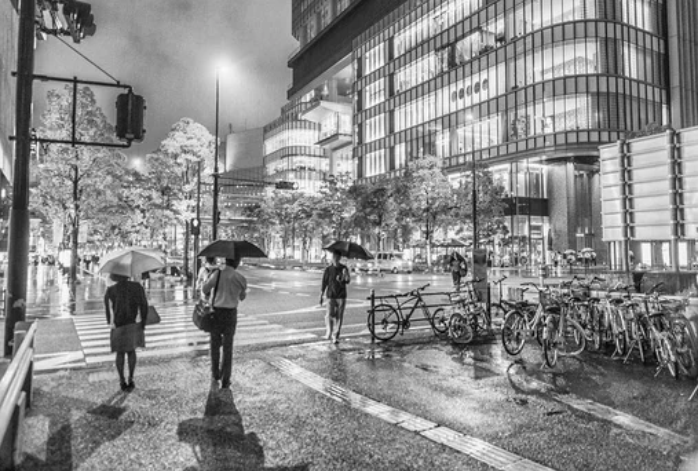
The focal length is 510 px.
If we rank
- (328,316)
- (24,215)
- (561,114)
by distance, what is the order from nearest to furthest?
(24,215)
(328,316)
(561,114)

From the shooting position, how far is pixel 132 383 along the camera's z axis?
7.58 meters

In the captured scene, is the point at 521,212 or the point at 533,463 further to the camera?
the point at 521,212

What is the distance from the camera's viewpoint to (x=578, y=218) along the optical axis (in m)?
52.8

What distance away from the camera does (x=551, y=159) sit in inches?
2055

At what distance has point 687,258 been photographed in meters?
40.3

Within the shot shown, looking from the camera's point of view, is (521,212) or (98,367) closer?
(98,367)

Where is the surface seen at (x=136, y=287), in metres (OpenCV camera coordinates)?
(-3.12, 0.76, 7.64)

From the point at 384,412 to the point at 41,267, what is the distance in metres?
60.9

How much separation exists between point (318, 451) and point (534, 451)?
2168 mm

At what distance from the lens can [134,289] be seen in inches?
299

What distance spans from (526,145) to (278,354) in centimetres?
4680

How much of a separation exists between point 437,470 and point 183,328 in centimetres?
1020

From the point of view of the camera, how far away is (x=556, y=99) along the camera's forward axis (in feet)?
160

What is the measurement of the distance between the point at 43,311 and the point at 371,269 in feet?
90.8

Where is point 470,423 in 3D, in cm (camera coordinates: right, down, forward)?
(142, 220, 591)

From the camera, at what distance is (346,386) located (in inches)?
299

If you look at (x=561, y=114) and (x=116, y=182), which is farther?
(x=561, y=114)

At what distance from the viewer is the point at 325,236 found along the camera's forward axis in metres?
70.0

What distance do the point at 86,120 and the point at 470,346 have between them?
28.4m

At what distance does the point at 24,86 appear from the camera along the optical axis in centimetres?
753

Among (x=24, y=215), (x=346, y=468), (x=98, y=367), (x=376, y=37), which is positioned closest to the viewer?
(x=346, y=468)

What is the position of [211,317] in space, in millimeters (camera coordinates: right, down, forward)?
(-2015, 1202, 7571)
